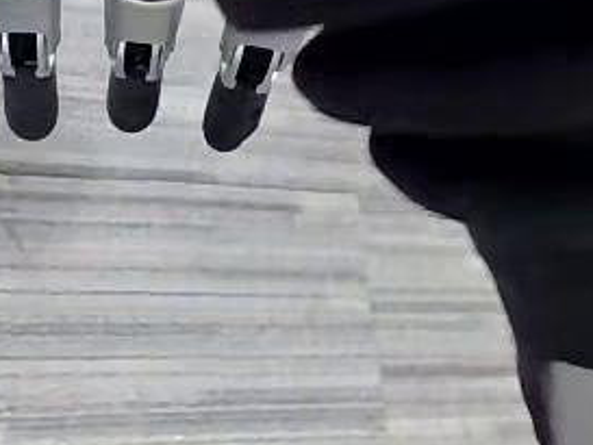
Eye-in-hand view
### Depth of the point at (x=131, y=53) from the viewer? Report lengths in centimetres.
Depth: 17 cm.

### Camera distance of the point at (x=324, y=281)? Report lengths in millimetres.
It's 733 mm away.

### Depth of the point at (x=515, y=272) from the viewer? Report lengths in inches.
It's about 3 in away.

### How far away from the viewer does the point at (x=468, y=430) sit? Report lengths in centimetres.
Approximately 77 cm.

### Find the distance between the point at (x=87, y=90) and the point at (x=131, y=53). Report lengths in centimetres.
Estimated: 53 cm.

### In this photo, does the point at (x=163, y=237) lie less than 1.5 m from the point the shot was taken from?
yep

